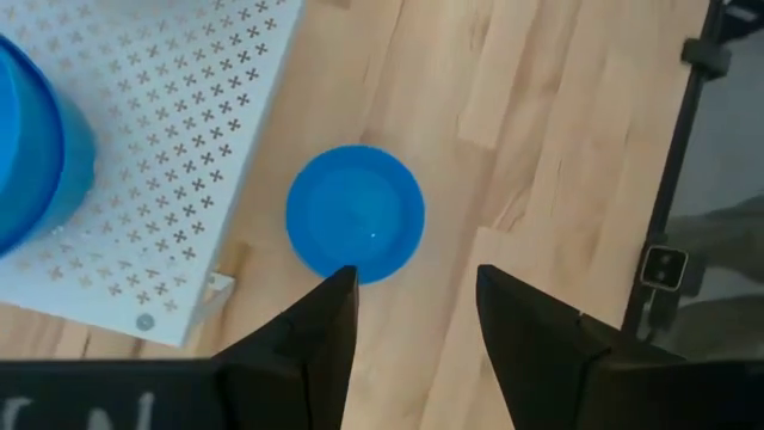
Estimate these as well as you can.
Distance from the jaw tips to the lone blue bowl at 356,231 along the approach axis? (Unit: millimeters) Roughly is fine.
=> roughly 252 millimeters
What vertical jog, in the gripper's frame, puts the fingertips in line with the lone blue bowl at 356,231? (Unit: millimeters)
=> down: 84 millimeters
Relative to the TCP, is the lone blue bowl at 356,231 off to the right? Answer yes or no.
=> no
